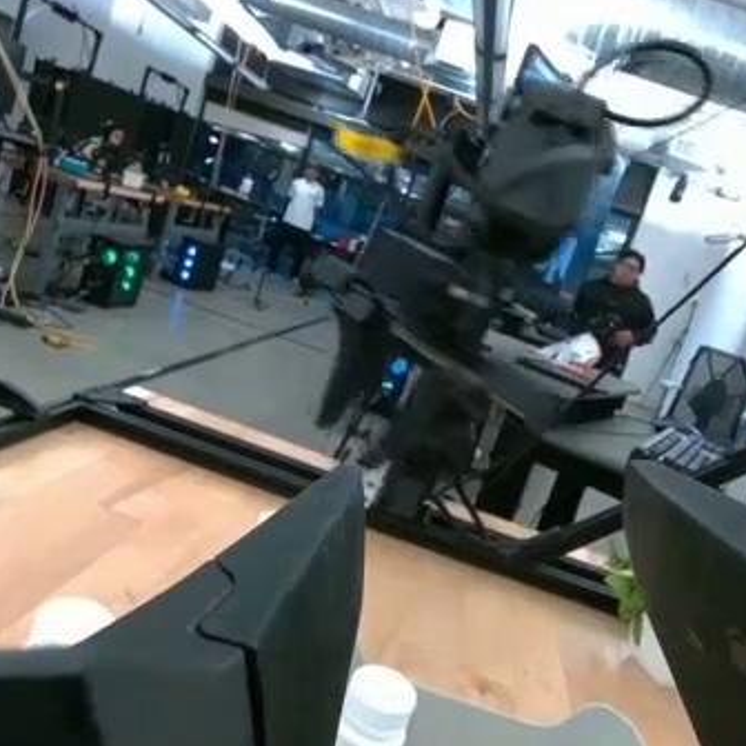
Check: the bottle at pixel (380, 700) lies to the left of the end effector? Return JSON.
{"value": true}
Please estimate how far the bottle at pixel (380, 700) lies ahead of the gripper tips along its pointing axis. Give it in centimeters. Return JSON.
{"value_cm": 18.7}
